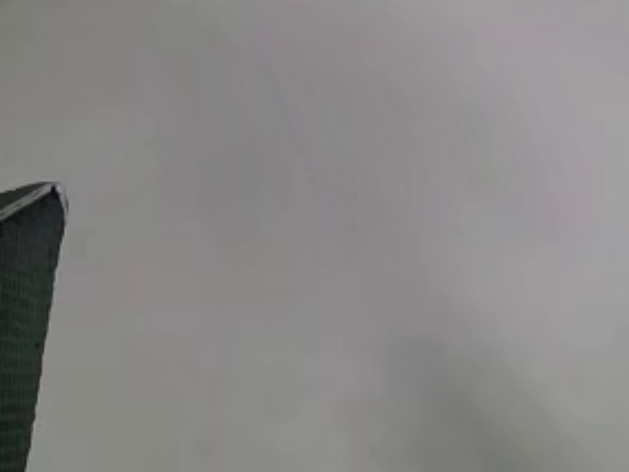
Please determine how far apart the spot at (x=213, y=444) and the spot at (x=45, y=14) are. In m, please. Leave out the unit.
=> 0.236
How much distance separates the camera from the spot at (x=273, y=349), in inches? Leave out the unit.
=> 9.5
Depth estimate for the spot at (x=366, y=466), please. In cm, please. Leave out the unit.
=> 21.7
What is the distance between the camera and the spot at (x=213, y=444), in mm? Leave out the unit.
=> 224
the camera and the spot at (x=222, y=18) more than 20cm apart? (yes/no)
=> Yes.
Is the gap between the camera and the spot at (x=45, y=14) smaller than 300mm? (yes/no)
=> No.
